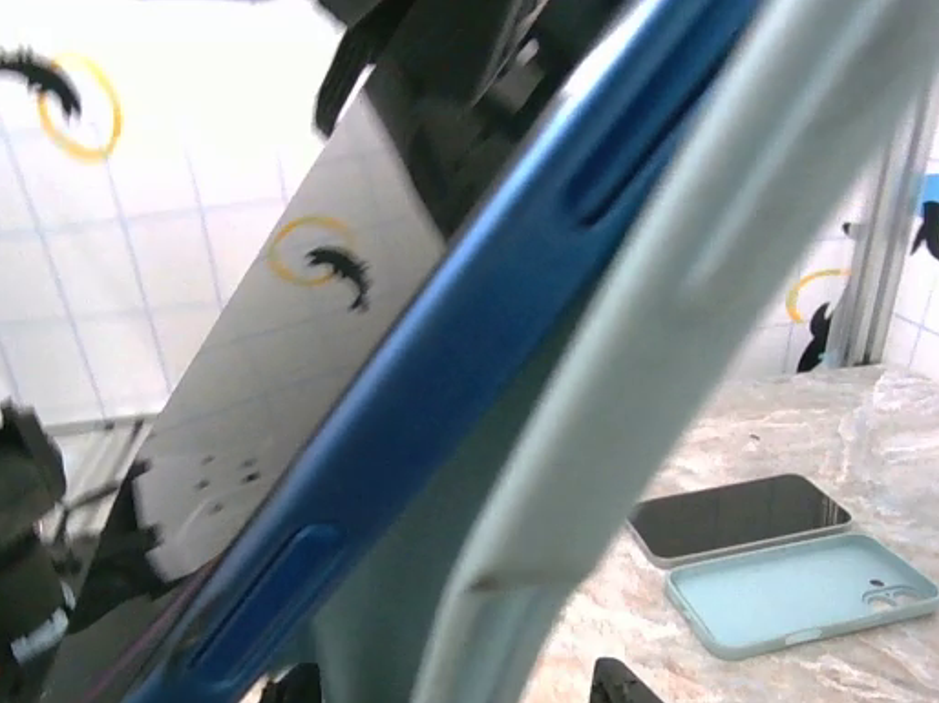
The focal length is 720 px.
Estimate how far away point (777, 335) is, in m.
0.78
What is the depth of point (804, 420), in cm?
63.8
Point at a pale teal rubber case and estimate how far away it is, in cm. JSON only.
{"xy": [773, 599], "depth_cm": 43.6}
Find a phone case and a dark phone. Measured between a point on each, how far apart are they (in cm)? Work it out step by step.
Phone case: at (843, 526), depth: about 48.4 cm
Dark phone: at (729, 517), depth: about 50.3 cm
Offset across the image: about 7.1 cm
Depth offset = 50.3 - 48.4 = 1.9 cm
Distance = sqrt(offset across the image^2 + depth offset^2) = sqrt(7.1^2 + 1.9^2) = 7.3 cm
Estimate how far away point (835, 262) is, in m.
0.75
